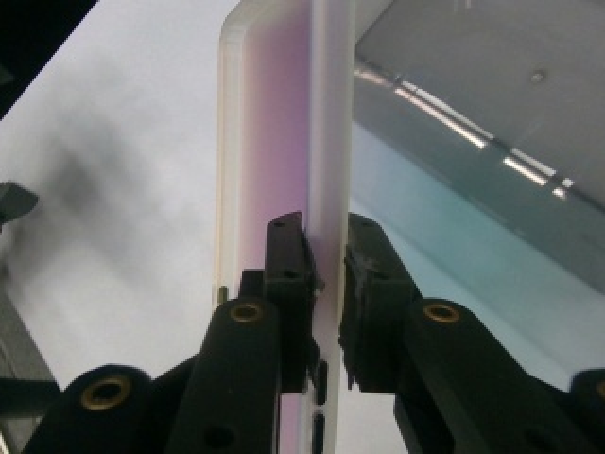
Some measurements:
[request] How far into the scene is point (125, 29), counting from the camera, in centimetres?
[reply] The camera is 37.0 cm from point (125, 29).
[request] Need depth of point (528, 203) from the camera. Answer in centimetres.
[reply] Maybe 23.6 cm.
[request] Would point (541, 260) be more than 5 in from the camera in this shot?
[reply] Yes
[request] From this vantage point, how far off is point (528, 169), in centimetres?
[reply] It's roughly 24.0 cm from the lens.
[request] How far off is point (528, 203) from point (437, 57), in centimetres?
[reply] Estimated: 11.0 cm.
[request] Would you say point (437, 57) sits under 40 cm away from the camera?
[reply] Yes
